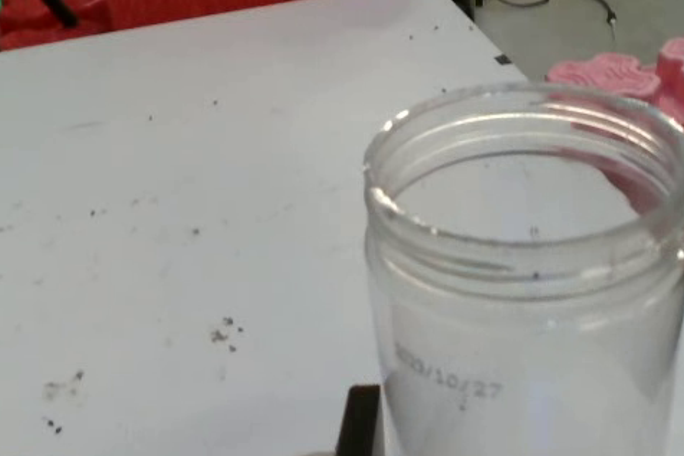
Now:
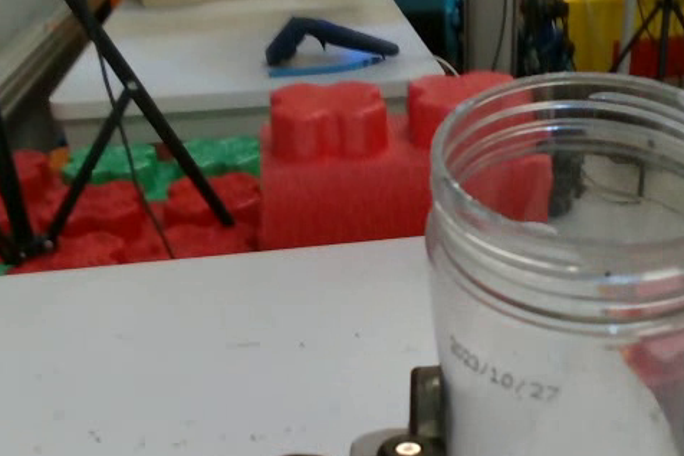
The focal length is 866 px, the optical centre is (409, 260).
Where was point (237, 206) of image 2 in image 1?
[82, 6]
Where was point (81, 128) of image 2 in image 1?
out of view
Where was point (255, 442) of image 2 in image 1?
[98, 217]
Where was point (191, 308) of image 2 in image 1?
[20, 96]
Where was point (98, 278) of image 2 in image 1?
out of view
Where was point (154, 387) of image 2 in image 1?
out of view
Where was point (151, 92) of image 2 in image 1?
out of view
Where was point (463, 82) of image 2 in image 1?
out of view
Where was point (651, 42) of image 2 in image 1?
out of view
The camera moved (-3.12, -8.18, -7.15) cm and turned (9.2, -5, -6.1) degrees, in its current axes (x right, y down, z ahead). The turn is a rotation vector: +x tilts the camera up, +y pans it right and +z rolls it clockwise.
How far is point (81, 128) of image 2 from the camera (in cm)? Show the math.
Match in image 1: out of view, so can't triangulate
Depth ≈ 128.1 cm
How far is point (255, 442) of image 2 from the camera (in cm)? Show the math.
Match in image 1: (98, 217)
Lens distortion: small
With the camera's turn undone = (98, 217) rotated by (-9.2, 5, 6.1) degrees = (179, 327)
Disparity in y = 327 - 442 = -115 px
Pixels from centre = 327 - 260 = 67 px
Depth = (focal length · move down - pixels from centre · move ahead) / disparity = (866 · (-8.18) - 67 · (-7.15)) / (-115) = (-7083.88 - (-479.05)) / (-115) = -6604.83 / (-115) = 57.4 cm
